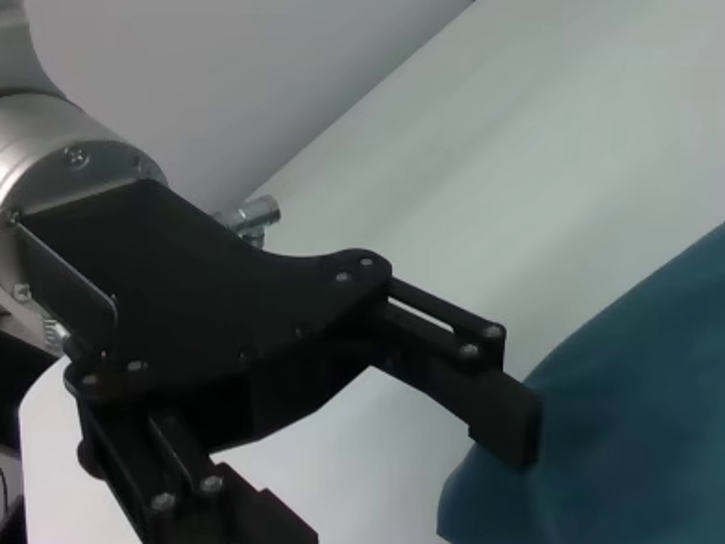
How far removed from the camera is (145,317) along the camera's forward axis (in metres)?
0.287

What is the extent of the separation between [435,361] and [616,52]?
359mm

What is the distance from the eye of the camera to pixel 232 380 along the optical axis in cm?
27.0

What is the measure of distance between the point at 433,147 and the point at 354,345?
38.6 centimetres

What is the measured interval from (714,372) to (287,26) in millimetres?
553

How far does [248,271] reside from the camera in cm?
30.5

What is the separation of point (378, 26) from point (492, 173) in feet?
0.993

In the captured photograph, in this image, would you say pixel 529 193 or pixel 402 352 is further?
pixel 529 193

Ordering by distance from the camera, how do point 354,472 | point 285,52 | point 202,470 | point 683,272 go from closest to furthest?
point 202,470 < point 683,272 < point 354,472 < point 285,52

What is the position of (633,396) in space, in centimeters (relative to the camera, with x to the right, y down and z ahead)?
(8.8, 4.1, 36.0)

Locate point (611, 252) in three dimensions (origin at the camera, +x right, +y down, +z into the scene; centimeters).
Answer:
(10.4, -0.8, 46.2)

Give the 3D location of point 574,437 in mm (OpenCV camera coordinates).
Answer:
(68, 53, 355)

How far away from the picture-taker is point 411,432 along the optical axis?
1.511 feet

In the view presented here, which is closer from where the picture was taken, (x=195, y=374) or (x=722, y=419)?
(x=195, y=374)

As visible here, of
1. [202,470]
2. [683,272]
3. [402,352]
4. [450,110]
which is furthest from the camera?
[450,110]

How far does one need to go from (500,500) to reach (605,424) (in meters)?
0.043

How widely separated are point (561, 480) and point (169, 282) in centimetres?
13.5

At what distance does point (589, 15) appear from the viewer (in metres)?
0.662

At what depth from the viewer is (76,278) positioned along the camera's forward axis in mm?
305

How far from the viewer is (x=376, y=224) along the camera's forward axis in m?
0.641

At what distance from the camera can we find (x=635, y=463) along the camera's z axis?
1.123ft

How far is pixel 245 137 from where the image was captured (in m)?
0.857

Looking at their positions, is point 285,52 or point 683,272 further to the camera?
point 285,52
